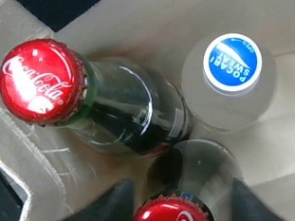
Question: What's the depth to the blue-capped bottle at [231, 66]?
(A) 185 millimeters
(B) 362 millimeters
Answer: (A)

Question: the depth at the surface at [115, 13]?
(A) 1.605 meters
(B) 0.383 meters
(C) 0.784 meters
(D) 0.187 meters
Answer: (D)

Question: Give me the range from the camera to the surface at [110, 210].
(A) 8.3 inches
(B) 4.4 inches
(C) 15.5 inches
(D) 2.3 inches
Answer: (B)

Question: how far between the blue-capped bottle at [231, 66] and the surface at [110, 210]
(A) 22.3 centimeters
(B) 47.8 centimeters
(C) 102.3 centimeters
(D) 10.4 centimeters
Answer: (D)

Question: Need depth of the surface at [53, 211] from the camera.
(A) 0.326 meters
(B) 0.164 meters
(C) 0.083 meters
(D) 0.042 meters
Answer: (B)

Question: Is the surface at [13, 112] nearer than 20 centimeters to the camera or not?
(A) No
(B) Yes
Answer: (B)

